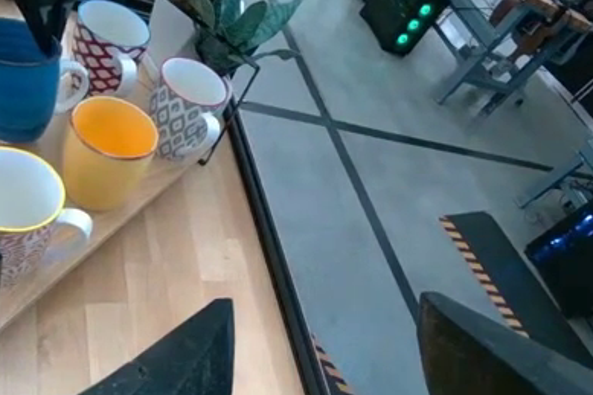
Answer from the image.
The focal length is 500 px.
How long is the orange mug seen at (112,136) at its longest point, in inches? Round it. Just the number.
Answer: 5
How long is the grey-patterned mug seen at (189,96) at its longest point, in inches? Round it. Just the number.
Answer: 5
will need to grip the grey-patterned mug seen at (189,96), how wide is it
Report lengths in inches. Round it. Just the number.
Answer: 3
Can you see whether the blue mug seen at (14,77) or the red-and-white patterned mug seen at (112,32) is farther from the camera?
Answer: red-and-white patterned mug
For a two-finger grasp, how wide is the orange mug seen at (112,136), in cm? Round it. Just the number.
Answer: 8
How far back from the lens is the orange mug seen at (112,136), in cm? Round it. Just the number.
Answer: 49
